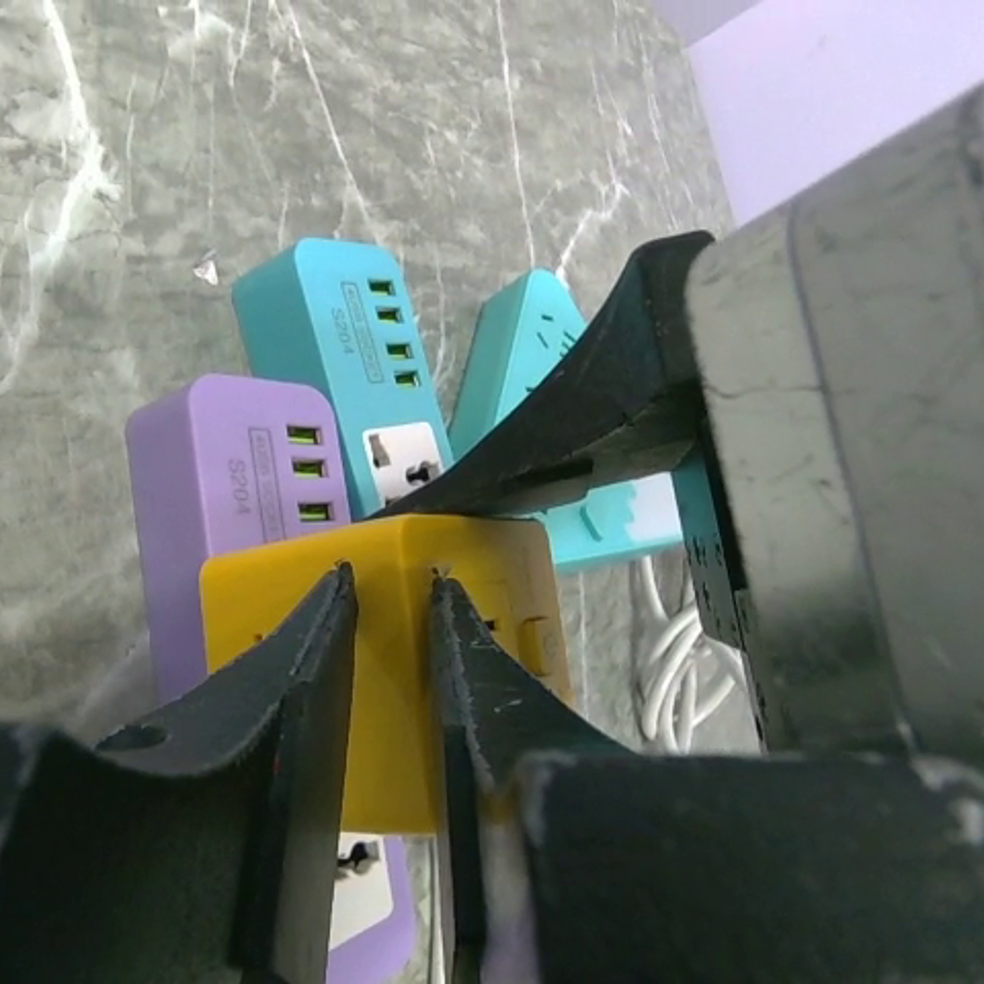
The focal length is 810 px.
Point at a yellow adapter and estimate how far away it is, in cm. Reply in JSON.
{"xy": [499, 558], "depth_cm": 17.0}
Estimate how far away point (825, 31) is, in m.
0.684
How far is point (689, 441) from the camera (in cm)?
15.1
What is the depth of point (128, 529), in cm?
21.0
